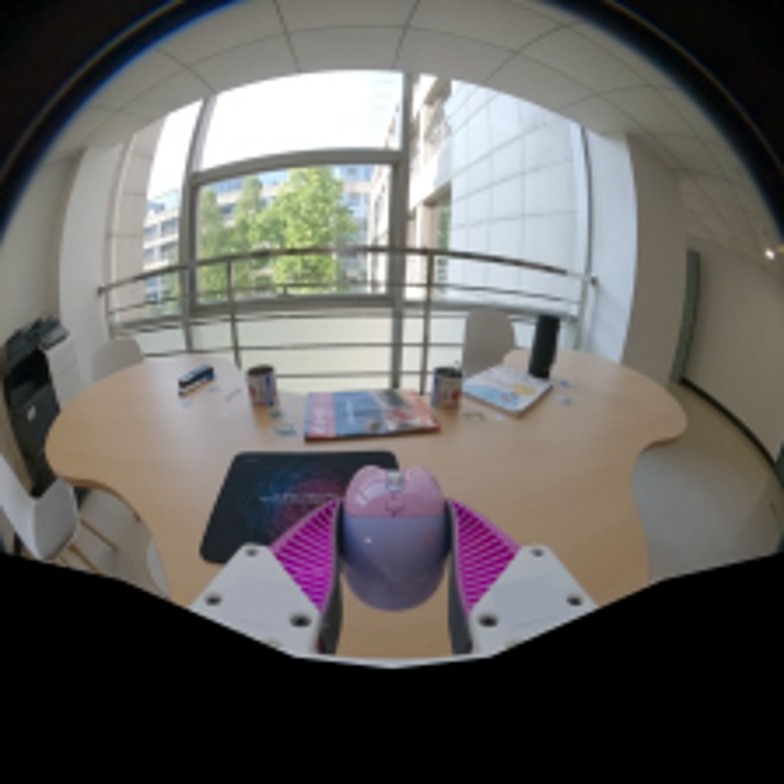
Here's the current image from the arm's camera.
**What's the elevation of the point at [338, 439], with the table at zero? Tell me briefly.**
Its height is 0.0 centimetres.

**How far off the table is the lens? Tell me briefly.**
The camera is at 33.7 centimetres.

